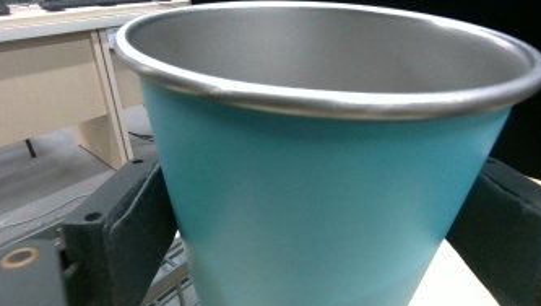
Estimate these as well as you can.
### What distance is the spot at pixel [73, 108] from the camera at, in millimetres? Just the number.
1459

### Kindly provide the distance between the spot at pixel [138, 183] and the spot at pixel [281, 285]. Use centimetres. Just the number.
3.9

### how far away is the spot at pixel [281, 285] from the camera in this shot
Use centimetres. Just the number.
6.7

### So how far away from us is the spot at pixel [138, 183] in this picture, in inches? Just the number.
3.2

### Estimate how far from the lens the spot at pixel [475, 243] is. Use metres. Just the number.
0.083

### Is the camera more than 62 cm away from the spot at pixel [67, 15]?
yes

